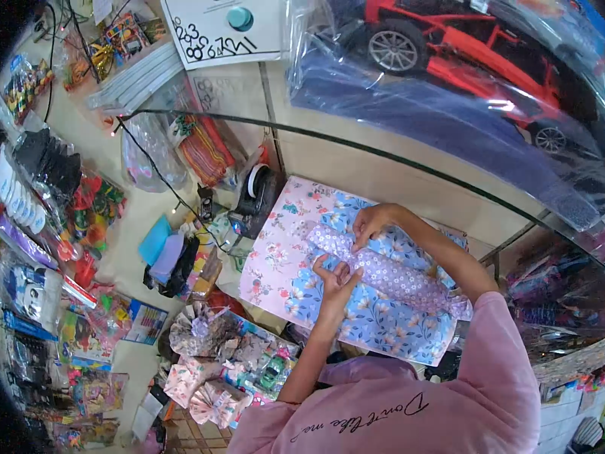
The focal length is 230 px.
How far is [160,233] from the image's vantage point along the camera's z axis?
3.294 ft

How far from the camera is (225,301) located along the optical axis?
1.025 metres

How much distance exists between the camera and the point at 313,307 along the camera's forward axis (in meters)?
0.477

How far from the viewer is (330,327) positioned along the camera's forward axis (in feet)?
1.249

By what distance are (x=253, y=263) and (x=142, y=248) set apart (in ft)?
2.462

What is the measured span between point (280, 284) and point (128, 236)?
2.453 ft

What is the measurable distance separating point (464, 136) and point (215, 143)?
1.516ft

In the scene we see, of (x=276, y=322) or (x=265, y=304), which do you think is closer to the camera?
(x=265, y=304)

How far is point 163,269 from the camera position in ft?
3.116

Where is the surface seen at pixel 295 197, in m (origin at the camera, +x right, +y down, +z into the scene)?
(-0.017, -0.075, 0.589)

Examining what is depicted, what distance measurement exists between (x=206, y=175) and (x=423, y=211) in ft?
1.835

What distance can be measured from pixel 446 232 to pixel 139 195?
3.436ft

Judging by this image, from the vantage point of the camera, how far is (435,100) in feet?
0.306

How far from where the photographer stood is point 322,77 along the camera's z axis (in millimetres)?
108

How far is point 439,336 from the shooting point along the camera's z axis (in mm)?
410

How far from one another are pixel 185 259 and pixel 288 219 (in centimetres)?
67.8

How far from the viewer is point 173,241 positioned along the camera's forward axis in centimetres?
101.2

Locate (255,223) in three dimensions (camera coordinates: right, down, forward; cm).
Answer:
(-10.8, -0.8, 53.2)

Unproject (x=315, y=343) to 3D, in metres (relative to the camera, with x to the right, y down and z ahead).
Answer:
(0.019, 0.203, 0.370)
